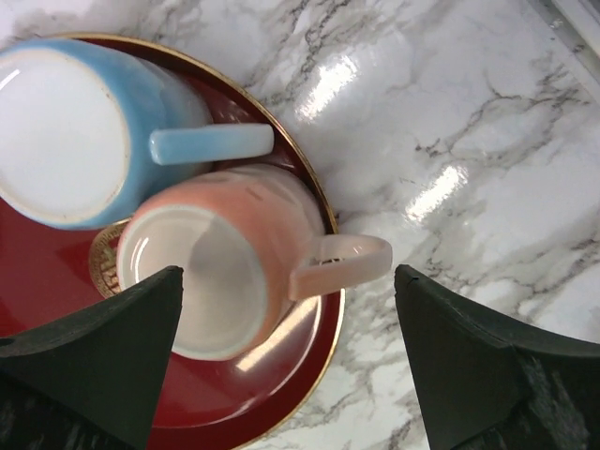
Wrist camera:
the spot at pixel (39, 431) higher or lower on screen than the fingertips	lower
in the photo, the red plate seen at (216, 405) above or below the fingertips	below
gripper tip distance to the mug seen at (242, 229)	2.6 centimetres
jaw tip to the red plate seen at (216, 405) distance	19.6 centimetres
